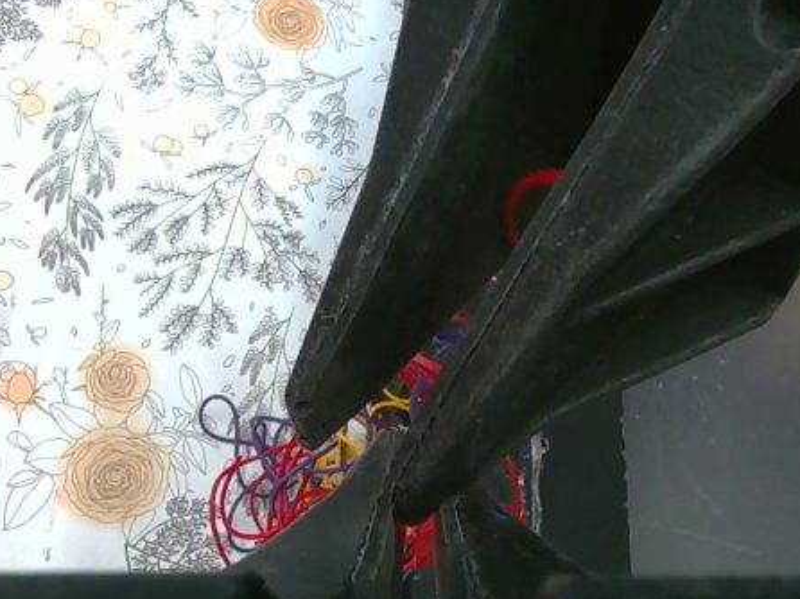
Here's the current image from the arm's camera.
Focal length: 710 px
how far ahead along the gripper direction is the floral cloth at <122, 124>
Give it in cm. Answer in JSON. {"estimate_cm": 22.4}
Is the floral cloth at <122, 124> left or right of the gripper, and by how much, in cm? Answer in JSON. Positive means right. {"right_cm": -14.6}
